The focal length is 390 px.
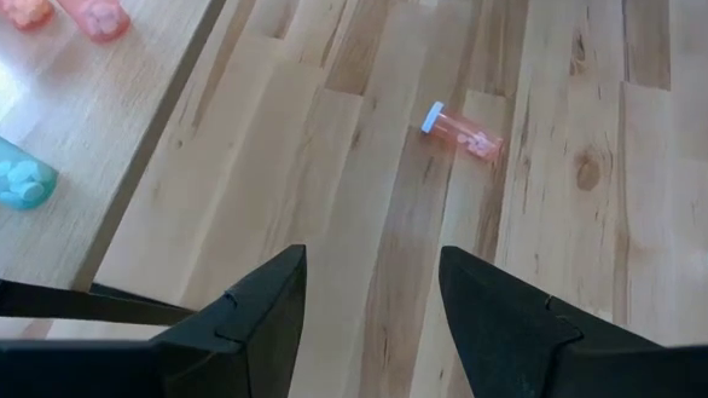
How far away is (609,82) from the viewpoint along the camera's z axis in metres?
0.352

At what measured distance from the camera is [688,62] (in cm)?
36.0

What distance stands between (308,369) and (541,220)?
207mm

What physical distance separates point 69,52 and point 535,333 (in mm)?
232

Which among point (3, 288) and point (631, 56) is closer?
point (3, 288)

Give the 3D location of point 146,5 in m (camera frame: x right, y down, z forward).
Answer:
(-0.108, -0.101, 0.199)

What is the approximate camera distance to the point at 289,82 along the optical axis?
1.160ft

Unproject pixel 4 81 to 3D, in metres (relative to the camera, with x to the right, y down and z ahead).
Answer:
(-0.169, -0.057, 0.183)

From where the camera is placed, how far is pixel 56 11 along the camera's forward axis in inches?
7.80

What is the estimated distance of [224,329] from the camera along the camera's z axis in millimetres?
61

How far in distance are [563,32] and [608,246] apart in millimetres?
208

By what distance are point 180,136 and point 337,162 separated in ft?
0.456

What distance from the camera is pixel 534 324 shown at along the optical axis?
0.216ft

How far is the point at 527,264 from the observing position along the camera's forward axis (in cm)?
29.5

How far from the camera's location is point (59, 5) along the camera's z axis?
197 mm

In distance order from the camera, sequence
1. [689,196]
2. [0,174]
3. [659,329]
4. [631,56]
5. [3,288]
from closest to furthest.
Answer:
[3,288], [0,174], [659,329], [689,196], [631,56]

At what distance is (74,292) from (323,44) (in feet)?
0.972

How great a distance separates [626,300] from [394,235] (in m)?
0.173

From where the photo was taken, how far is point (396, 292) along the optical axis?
0.287 m

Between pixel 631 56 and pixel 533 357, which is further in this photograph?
pixel 631 56

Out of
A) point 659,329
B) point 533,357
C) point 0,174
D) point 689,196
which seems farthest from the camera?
point 689,196

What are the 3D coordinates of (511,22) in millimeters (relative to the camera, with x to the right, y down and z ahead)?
(151, -170, 377)
